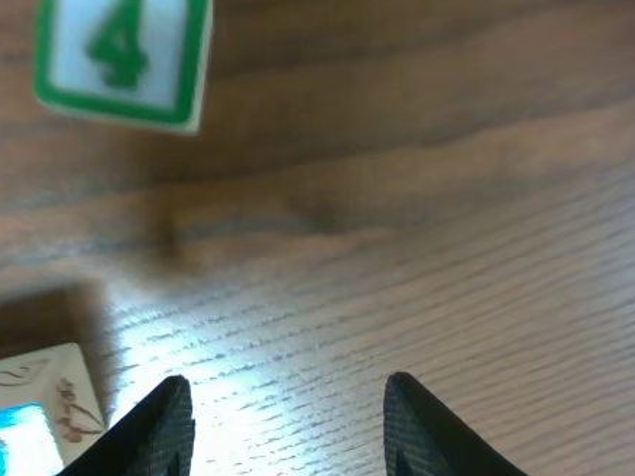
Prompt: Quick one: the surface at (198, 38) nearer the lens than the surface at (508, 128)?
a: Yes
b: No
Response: a: Yes

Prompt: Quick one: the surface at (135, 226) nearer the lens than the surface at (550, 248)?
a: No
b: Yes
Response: b: Yes

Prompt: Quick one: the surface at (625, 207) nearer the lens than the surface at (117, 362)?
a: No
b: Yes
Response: a: No

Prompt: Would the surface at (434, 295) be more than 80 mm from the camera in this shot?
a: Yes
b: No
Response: a: Yes

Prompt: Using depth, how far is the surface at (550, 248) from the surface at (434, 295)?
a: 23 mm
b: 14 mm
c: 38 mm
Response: c: 38 mm

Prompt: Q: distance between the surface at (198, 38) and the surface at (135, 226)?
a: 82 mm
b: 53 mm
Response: b: 53 mm

